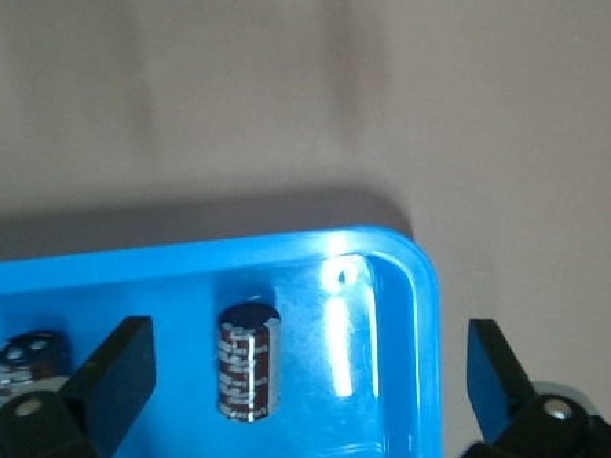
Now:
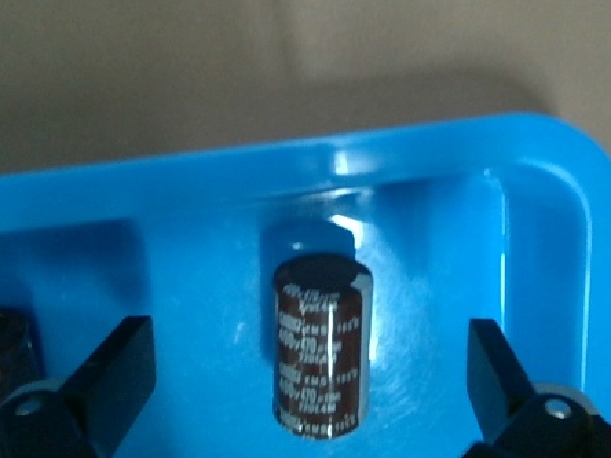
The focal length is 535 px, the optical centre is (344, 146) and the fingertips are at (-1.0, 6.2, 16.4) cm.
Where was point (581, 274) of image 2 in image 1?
[411, 332]
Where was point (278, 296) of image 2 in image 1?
[219, 330]
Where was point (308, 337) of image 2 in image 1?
[235, 356]
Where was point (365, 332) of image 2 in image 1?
[273, 354]
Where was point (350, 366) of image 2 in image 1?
[262, 375]
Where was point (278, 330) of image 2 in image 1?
[218, 351]
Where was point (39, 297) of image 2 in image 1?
[72, 326]
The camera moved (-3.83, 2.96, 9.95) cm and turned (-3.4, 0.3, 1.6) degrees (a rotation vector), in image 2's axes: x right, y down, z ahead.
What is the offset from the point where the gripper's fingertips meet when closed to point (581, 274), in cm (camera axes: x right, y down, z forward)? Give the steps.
In image 1: (411, 332)
Lens distortion: small
With the camera's turn undone = (411, 332) rotated by (3.4, -0.3, -1.6) degrees = (412, 295)
Shift in x = 412 - 581 = -169 px
Pixels from centre = 412 - 344 = 68 px
Depth = (focal length × move right - pixels from centre × move ahead) / shift = (535 × (-3.83) - 68 × 9.95) / (-169) = (-2049.05 - 676.6) / (-169) = -2725.65 / (-169) = 16.1 cm
Right of the camera = (x - centre x) × depth / focal length = (581 - 344) × 16.1 / 535 = 7.1 cm
Down from the camera = (y - centre y) × depth / focal length = (274 - 146) × 16.1 / 535 = 3.9 cm
Offset = (right, down, depth) - fingertips = (7.1, 3.9, 16.1) - (-1.0, 6.2, 16.4) = (8.1, -2.3, -0.3) cm
Is that point where the fingertips would close? no
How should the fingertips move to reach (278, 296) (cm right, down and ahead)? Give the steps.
In image 1: (219, 330)
Lens distortion: small
With the camera's turn undone = (219, 330) rotated by (3.4, -0.3, -1.6) degrees = (223, 299)
Shift in x = 223 - 278 = -55 px
Pixels from centre = 223 - 344 = -121 px
Depth = (focal length × move right - pixels from centre × move ahead) / shift = (535 × (-3.83) - (-121) × 9.95) / (-55) = (-2049.05 - (-1203.95)) / (-55) = -845.1 / (-55) = 15.4 cm
Right of the camera = (x - centre x) × depth / focal length = (278 - 344) × 15.4 / 535 = -1.9 cm
Down from the camera = (y - centre y) × depth / focal length = (296 - 146) × 15.4 / 535 = 4.3 cm
Offset = (right, down, depth) - fingertips = (-1.9, 4.3, 15.4) - (-1.0, 6.2, 16.4) = (-0.9, -1.9, -1.0) cm
Is that point where the fingertips would close? no
